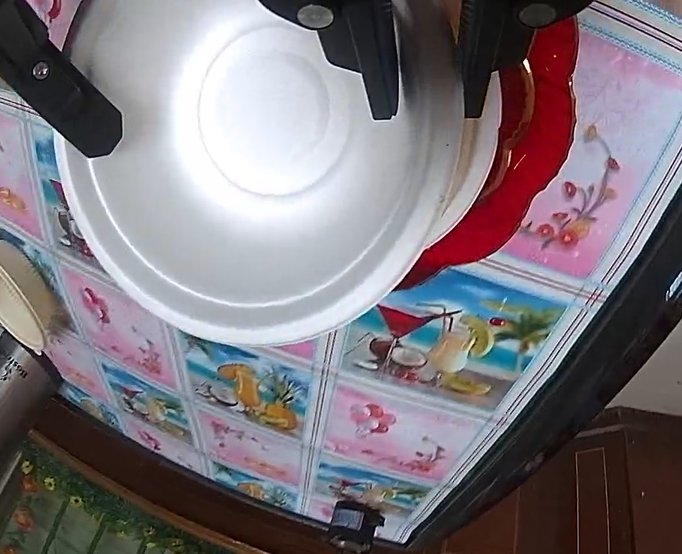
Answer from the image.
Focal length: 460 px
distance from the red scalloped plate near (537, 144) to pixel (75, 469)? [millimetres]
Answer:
about 1602 mm
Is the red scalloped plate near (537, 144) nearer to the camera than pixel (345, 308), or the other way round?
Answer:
pixel (345, 308)
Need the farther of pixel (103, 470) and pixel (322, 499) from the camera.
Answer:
pixel (103, 470)
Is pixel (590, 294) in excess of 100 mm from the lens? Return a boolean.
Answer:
true
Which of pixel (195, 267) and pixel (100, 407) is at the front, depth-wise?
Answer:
pixel (195, 267)
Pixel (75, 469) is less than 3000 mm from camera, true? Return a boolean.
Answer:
true
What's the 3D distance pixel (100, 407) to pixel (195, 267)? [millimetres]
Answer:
about 621 mm
